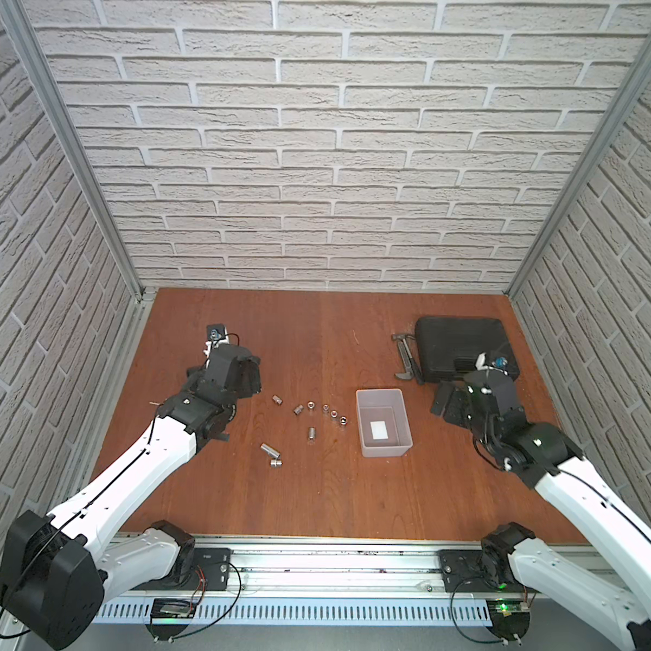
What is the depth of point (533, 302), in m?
1.167
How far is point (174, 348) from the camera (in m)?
1.094
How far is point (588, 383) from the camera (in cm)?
93.5
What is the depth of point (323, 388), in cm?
101.6
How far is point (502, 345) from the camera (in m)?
1.033
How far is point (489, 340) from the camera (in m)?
1.050
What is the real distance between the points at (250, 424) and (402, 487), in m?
0.376
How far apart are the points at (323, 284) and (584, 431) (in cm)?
79.0
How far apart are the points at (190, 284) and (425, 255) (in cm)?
73.3
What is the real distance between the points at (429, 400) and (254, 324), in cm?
53.3
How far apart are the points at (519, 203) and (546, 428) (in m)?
0.710
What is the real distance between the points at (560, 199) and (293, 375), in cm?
81.6
